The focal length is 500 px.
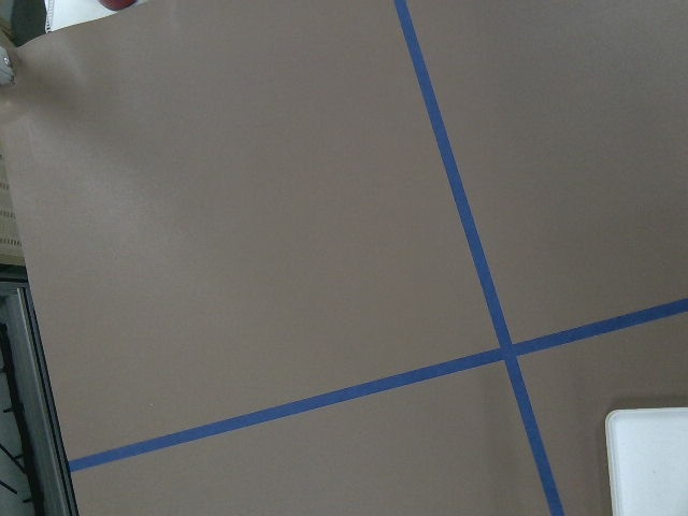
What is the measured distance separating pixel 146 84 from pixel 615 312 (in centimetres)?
45.6

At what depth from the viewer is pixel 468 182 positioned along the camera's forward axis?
0.422m

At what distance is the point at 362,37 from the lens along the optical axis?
0.444 meters

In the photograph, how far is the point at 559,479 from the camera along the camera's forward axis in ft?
1.293

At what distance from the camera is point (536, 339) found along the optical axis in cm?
40.5

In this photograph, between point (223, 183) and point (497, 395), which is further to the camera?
point (223, 183)

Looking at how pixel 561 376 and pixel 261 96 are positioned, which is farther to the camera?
pixel 261 96

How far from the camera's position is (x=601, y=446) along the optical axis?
1.287 feet

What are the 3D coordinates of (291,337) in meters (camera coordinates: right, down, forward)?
(-0.045, 0.066, 0.430)

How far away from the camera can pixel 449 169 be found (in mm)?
425

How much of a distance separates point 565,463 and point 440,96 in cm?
31.8

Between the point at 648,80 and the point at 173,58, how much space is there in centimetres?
41.5

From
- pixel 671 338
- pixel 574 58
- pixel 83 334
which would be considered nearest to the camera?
pixel 671 338

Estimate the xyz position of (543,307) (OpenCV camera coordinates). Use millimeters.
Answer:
(161, 38, 406)

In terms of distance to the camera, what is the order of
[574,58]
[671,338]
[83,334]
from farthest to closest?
[83,334]
[574,58]
[671,338]

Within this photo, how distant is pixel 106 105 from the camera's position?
470 millimetres

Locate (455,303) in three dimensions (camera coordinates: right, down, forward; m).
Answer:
(0.092, 0.036, 0.415)

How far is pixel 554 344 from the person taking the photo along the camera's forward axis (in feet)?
1.321

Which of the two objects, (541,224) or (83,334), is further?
(83,334)

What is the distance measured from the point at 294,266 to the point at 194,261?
0.091m

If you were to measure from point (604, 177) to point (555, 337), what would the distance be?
0.136 metres

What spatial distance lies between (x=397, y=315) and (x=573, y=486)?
0.191 m

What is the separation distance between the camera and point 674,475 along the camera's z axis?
0.381 meters
